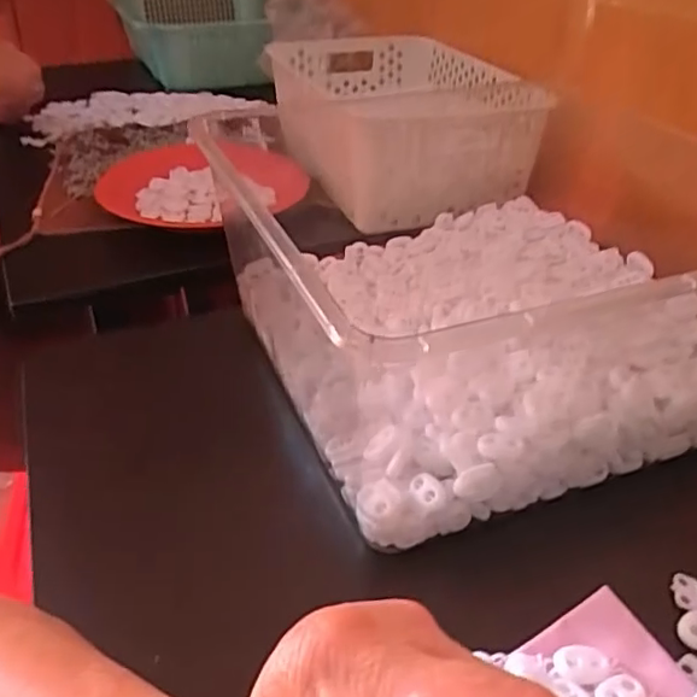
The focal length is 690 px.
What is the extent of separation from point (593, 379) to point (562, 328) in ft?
0.120

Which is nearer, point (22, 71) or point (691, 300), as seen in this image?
point (691, 300)

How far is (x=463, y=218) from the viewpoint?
0.550 meters

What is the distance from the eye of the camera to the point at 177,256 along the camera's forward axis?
602mm

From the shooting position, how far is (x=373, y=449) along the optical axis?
0.351 m

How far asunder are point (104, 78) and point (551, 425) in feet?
3.023

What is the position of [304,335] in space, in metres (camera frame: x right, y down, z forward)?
(-0.028, -0.008, 0.440)

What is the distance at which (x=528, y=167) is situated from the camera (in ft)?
2.110

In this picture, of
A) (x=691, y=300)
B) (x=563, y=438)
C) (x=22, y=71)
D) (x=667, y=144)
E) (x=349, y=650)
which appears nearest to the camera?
(x=349, y=650)

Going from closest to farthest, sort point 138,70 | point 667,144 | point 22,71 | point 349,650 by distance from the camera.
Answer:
1. point 349,650
2. point 667,144
3. point 22,71
4. point 138,70

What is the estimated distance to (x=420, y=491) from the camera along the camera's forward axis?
331 mm

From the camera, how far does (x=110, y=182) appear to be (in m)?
0.705

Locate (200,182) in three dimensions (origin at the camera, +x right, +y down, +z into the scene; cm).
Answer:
(-13.9, -15.6, 64.9)

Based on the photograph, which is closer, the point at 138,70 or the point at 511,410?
the point at 511,410

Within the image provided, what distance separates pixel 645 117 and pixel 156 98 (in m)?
0.638

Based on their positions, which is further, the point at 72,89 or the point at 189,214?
the point at 72,89

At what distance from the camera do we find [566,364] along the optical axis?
36.7 centimetres

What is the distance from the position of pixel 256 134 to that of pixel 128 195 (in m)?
0.179

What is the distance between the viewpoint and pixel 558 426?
1.095ft

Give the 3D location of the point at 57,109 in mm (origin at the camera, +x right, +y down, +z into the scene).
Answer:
(-385, -317, 911)

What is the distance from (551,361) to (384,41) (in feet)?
1.956

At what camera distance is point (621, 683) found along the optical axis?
274mm

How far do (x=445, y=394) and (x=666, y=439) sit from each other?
132 mm
